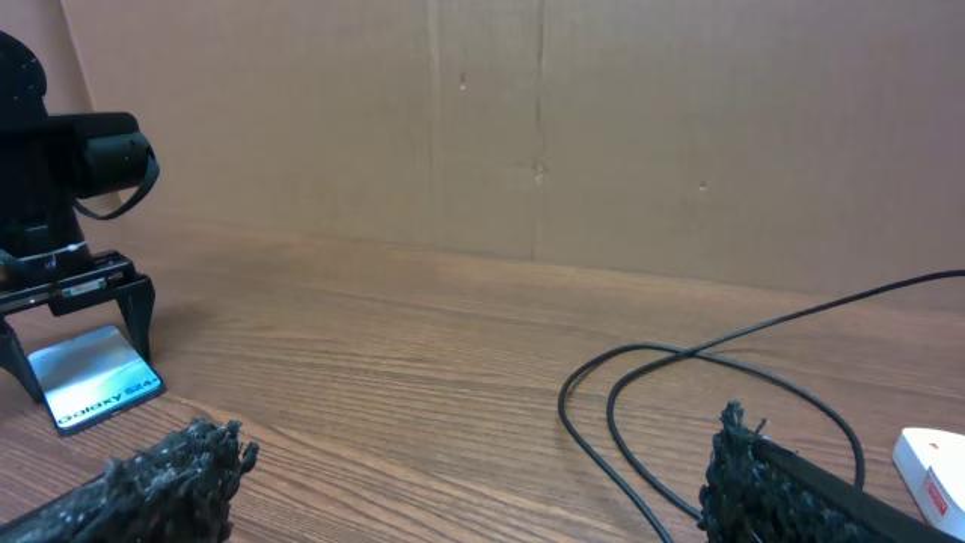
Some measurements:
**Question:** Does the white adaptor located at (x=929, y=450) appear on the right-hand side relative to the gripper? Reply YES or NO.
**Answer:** YES

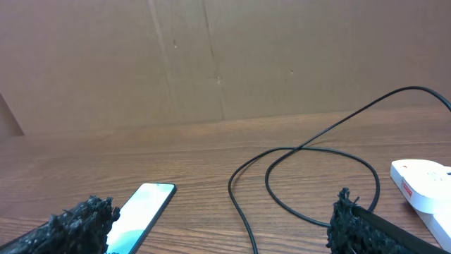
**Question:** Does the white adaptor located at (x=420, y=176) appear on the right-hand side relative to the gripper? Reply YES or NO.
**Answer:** YES

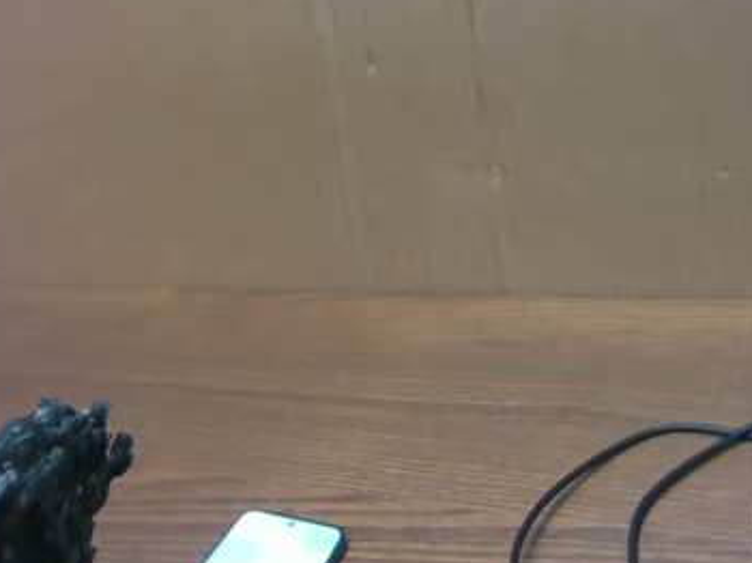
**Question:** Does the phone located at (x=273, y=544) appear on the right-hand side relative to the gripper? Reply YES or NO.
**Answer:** NO

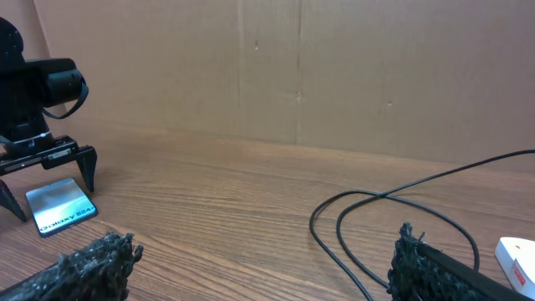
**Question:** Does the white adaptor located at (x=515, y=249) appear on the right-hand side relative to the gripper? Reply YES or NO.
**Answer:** YES

